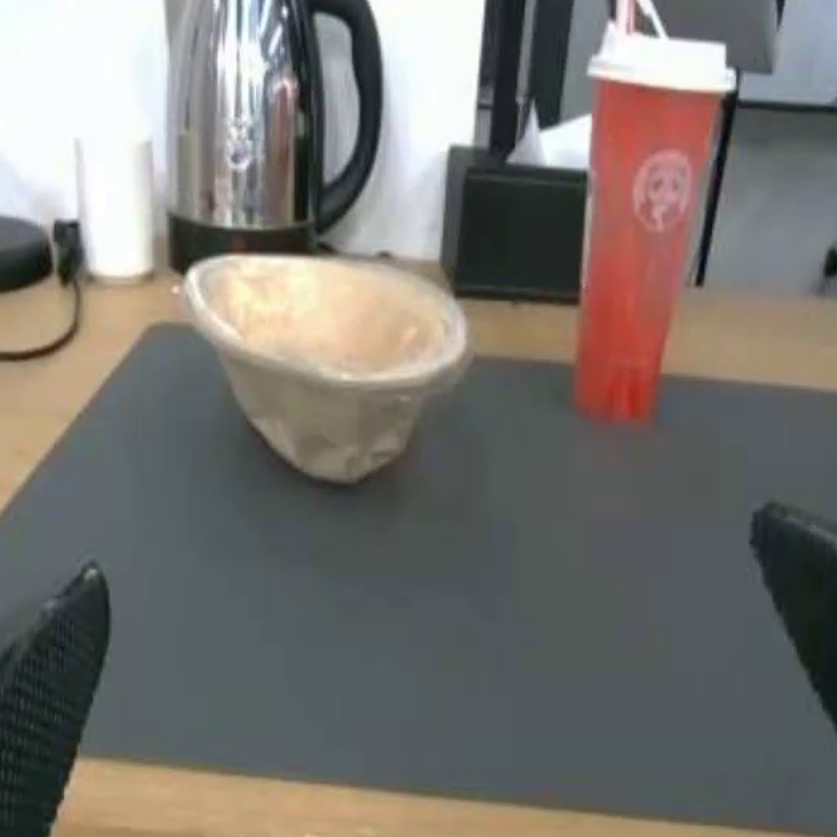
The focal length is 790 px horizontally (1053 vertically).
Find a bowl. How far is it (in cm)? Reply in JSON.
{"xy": [332, 322], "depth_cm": 54.2}
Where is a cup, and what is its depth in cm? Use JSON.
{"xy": [663, 90], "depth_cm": 46.9}
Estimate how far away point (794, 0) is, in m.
2.57
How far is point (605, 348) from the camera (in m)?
0.54
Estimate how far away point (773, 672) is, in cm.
35.0
